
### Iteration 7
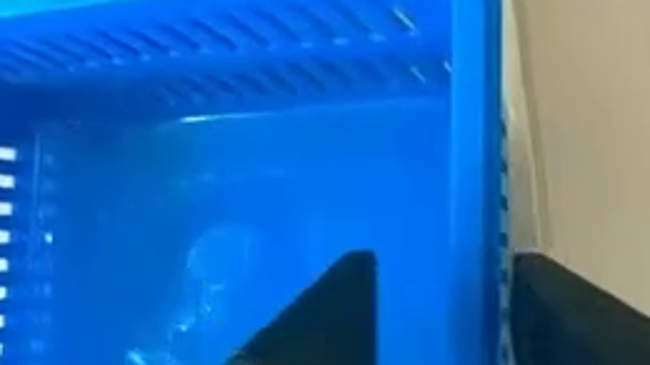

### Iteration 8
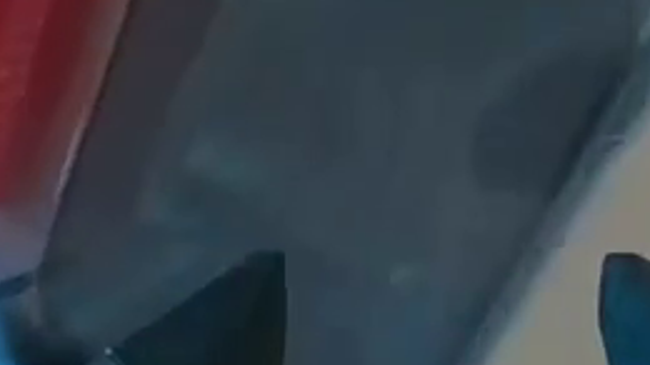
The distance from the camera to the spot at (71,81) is 24.5 cm.
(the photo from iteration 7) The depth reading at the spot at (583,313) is 8.3 cm.
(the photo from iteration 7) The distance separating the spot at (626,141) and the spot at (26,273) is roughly 23.0 cm.
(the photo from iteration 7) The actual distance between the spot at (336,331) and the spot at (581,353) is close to 2.4 cm.
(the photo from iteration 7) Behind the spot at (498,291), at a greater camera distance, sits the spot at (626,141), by 21.3 cm.
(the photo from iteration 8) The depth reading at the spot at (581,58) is 18.1 cm.
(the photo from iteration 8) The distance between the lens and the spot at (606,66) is 18.0 cm.
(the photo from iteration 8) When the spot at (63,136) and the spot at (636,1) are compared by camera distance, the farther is the spot at (63,136).
